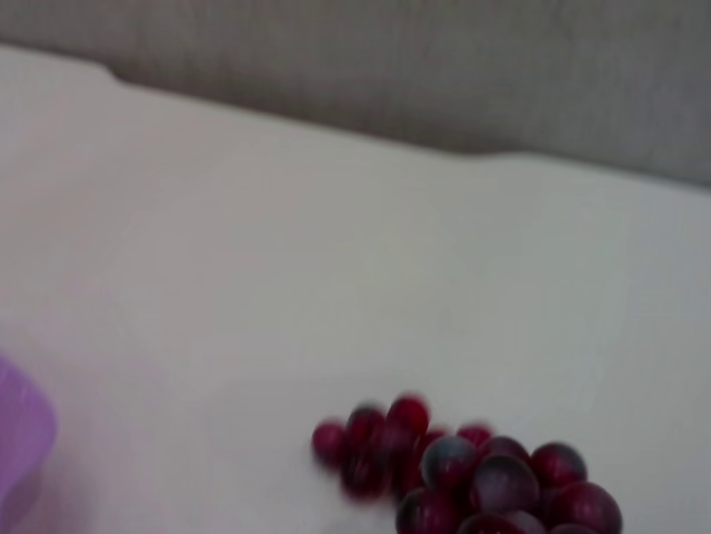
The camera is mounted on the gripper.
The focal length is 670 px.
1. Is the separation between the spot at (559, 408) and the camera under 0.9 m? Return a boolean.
True
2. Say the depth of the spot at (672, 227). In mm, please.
It's roughly 488 mm from the lens.
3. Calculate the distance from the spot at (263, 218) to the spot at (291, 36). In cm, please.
16.3 cm
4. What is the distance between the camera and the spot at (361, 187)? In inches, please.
Around 19.5 in.
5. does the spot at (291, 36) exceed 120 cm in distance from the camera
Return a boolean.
False
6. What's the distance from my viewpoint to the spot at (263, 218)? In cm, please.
Roughly 46.7 cm.
